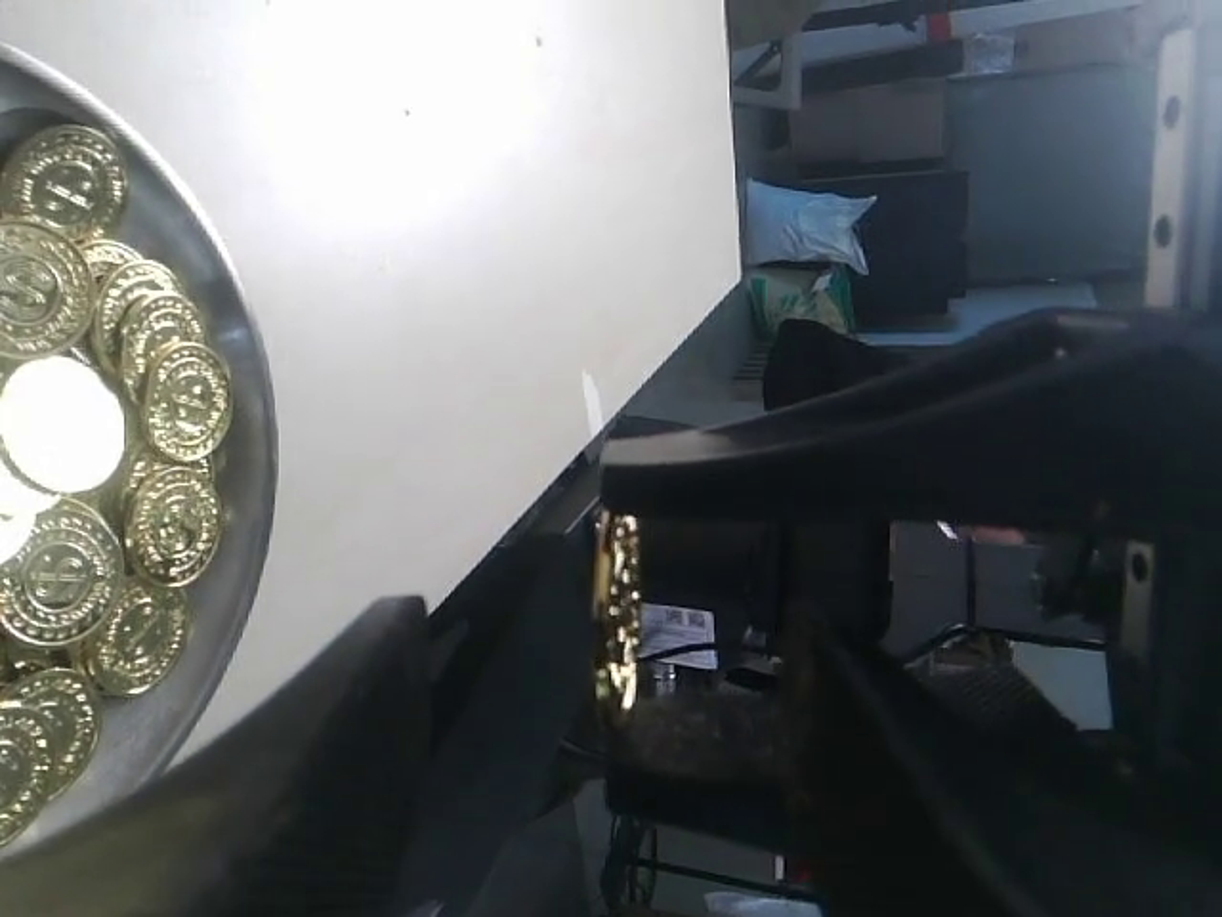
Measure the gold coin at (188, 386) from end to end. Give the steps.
Real span ≈ 3.3 cm
Edge pixels: (188, 342), (188, 461)
Apparent span = 461 − 342 = 119 px
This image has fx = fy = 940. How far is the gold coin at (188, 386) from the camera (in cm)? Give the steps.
Depth = focal length × real span / apparent span = 940 × 3.3 / 119 = 26.1 cm
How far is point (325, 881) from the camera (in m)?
0.079
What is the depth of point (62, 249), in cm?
23.3
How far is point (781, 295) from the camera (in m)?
3.860
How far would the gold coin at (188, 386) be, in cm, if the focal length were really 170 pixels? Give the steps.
Depth = focal length × real span / apparent span = 170 × 3.3 / 119 = 4.7 cm
